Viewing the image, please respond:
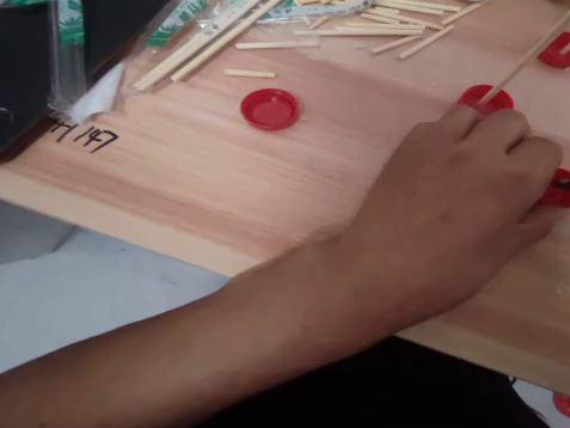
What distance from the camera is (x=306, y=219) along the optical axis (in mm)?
211

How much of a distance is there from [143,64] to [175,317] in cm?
18.5

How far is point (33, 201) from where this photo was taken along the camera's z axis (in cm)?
22.5

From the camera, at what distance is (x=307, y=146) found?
21.5 cm

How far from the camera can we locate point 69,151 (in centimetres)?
22.6

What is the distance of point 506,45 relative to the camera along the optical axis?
21.2 cm

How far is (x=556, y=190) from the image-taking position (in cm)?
18.7

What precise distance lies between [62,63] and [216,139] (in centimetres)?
9.5

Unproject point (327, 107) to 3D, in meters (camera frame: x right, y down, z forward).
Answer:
(0.025, -0.084, 0.217)

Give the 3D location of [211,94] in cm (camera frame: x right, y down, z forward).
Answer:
(-4.5, -9.5, 22.4)

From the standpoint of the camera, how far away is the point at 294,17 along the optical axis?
218 millimetres

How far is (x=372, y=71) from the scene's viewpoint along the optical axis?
21.6cm

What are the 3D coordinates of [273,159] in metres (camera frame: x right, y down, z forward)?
(-0.006, -0.041, 0.215)

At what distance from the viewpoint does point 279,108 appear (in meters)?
0.210
